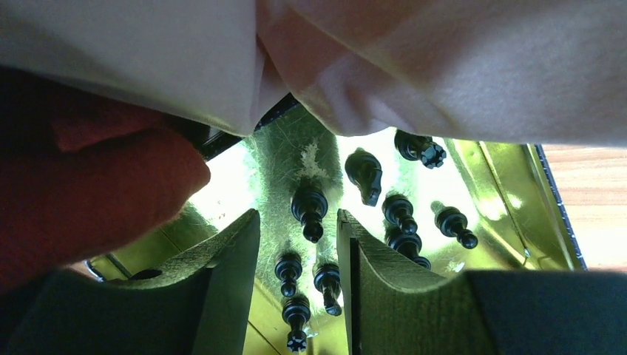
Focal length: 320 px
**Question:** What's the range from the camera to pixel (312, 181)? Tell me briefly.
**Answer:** I'd say 17.0 centimetres.

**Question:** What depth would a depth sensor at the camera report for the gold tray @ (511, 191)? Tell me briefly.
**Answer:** That's 17.4 centimetres.

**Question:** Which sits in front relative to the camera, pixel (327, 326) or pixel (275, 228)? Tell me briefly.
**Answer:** Pixel (275, 228) is nearer.

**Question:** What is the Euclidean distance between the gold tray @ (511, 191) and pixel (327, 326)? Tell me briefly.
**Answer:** Approximately 13.7 centimetres.

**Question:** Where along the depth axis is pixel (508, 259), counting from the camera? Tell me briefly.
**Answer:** Maybe 19.4 centimetres.

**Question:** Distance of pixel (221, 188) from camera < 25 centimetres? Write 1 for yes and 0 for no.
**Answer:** 1

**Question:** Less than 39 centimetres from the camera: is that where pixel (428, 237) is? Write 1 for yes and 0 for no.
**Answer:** 1

